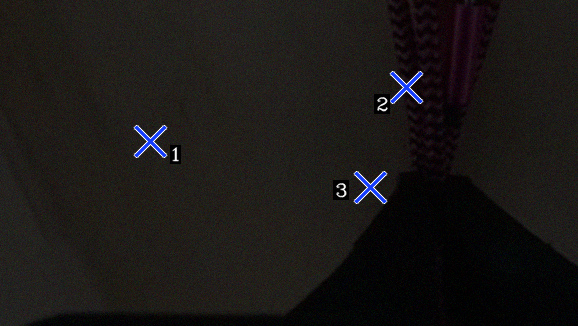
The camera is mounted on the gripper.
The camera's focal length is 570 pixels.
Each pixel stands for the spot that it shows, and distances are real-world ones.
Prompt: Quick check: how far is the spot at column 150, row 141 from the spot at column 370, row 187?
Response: 4.7 cm

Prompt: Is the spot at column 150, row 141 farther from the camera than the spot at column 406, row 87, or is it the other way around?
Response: the spot at column 150, row 141

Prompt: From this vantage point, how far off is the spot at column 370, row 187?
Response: 12.0 cm

